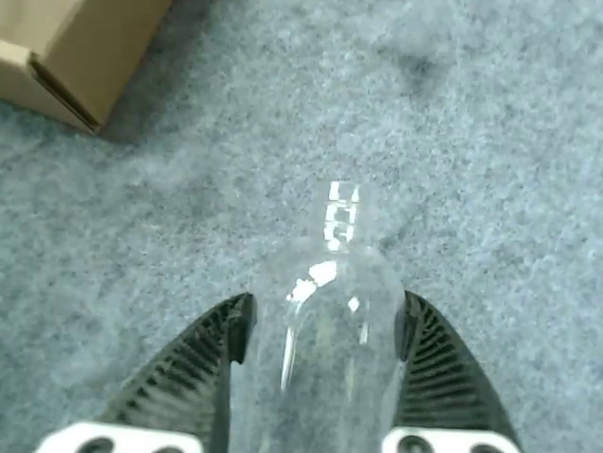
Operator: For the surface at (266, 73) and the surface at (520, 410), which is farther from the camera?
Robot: The surface at (266, 73).
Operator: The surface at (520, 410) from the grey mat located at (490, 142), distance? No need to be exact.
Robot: 9 cm.
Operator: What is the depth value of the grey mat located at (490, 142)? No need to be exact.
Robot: 16 cm.
